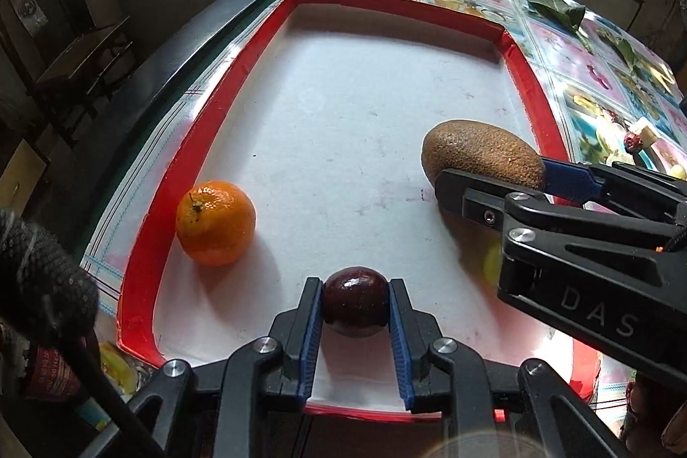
(1) Of the red-rimmed tray and the brown round fruit @ <356, 292>, which sits deeper in the scene?
Solution: red-rimmed tray
(2) From this photo, how wide is the brown round fruit @ <356, 292>, in mm?
Solution: 25
